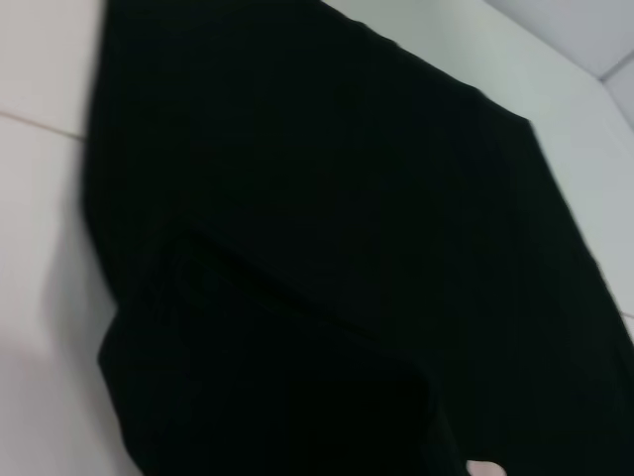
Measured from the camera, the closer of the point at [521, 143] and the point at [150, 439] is the point at [150, 439].
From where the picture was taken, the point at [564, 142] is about 0.783 m away.
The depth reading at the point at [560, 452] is 0.403 m.
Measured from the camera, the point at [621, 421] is 0.470 m away.
